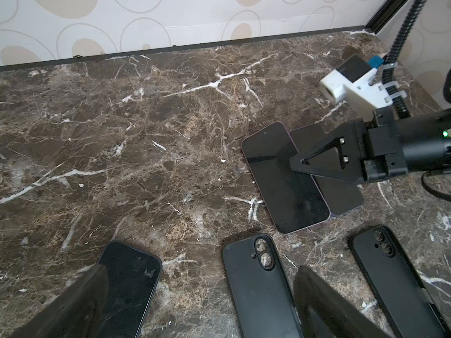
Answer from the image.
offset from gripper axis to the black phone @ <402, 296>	right: 28 cm / down: 17 cm
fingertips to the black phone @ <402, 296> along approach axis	9 cm
